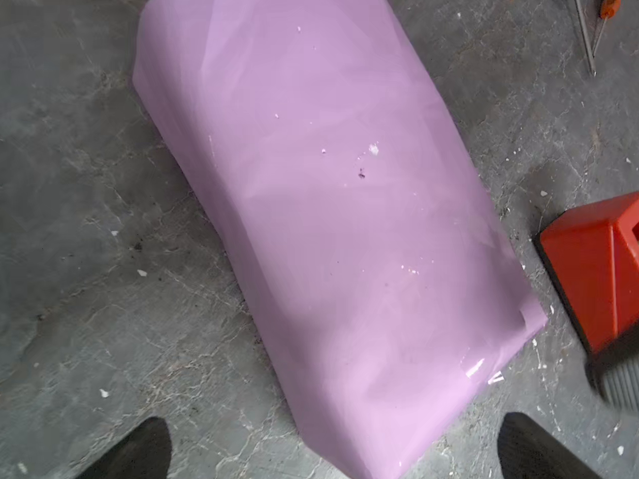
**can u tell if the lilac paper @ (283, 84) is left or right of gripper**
Left.

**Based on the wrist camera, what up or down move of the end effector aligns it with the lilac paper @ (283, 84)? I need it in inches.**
3.1 inches up.

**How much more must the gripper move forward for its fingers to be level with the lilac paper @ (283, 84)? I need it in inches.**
3.9 inches.

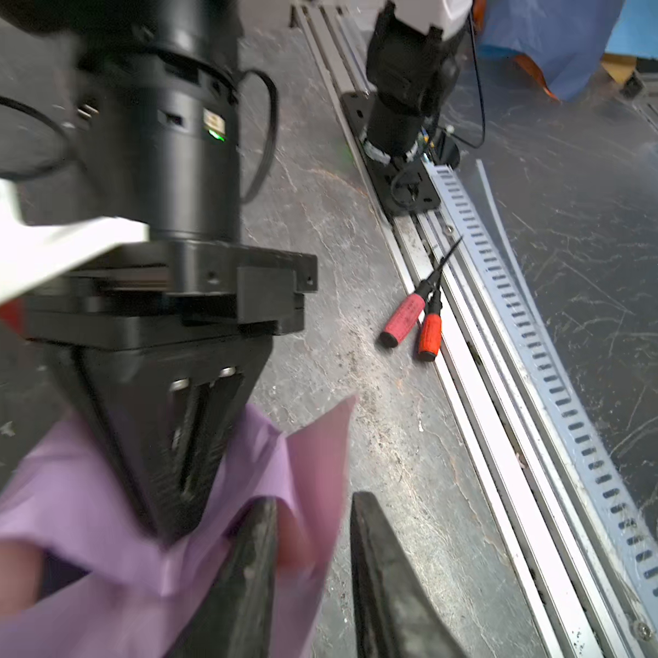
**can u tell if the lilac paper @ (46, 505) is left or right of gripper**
Left.

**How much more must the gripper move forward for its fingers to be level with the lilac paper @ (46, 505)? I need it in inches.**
0.5 inches.

